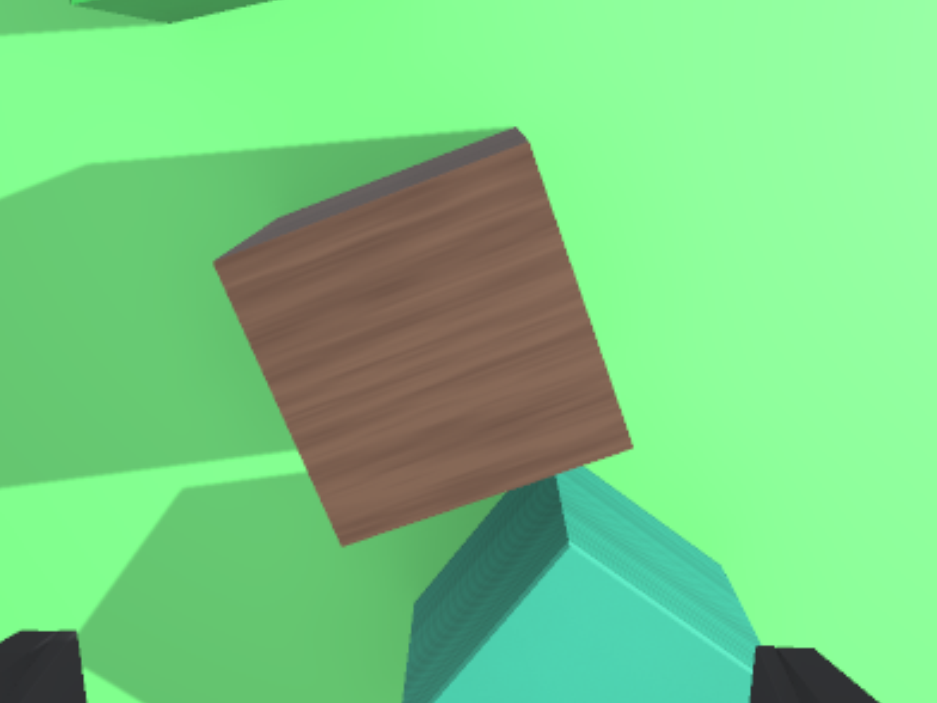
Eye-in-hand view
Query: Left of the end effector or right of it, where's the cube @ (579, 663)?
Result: Right, judging by the image.
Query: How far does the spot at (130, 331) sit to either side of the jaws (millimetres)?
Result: Looks like 76 millimetres left.
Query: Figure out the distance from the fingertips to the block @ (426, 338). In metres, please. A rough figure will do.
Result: 0.07 metres away.
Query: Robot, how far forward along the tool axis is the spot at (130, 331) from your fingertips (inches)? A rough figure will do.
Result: Approximately 5 inches.
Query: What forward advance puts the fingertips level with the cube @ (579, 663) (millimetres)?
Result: Approximately 62 millimetres.
